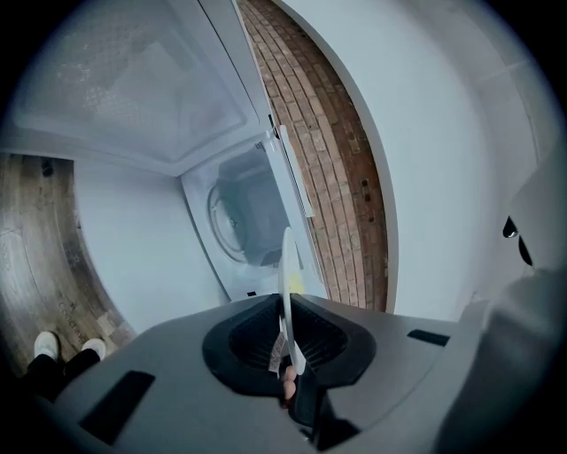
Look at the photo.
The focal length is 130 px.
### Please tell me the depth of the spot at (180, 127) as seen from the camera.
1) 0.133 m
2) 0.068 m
1

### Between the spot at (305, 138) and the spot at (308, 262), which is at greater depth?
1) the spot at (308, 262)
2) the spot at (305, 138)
2

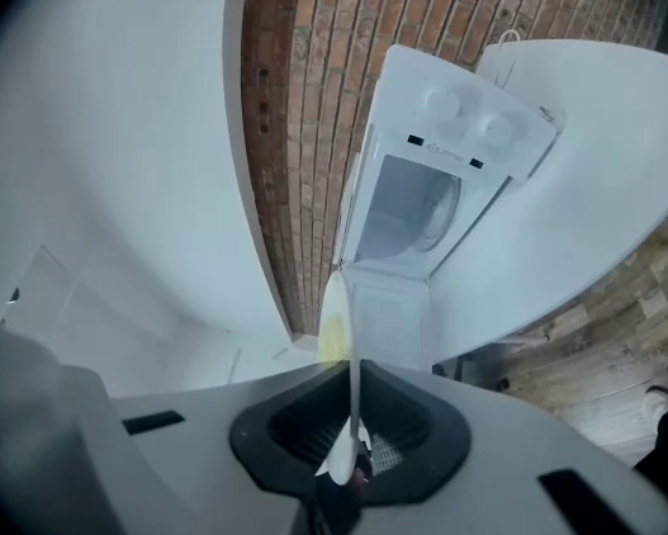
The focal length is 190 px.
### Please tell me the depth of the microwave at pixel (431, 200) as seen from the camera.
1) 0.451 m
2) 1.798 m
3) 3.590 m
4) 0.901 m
1

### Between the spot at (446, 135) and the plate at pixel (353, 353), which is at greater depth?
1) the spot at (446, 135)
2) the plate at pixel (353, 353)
1

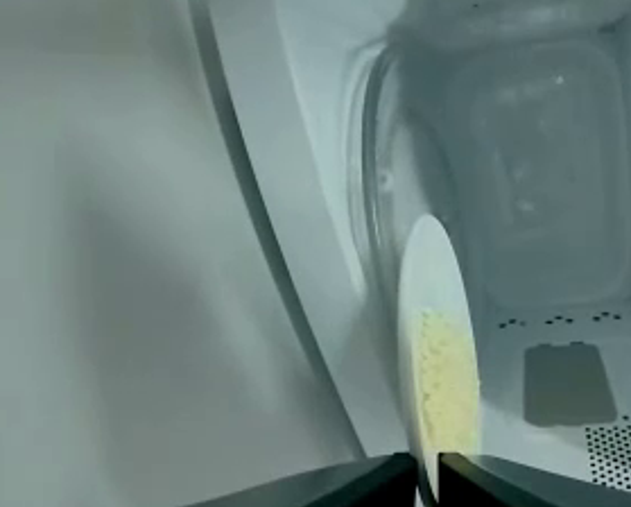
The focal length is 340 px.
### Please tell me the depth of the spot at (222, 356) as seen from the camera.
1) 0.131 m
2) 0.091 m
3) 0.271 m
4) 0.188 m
1

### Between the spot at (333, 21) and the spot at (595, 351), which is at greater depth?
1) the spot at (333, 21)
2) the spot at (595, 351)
2

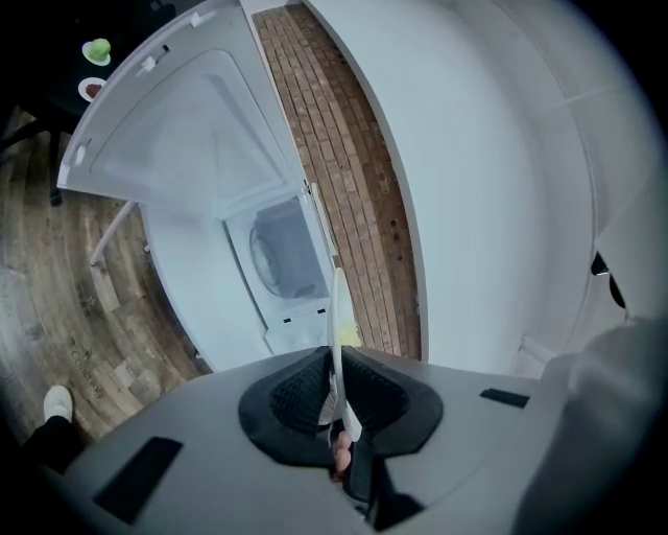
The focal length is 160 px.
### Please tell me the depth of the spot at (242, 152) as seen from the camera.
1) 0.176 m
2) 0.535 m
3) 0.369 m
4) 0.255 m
1

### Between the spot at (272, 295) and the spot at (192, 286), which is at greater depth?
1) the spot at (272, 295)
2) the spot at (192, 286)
1

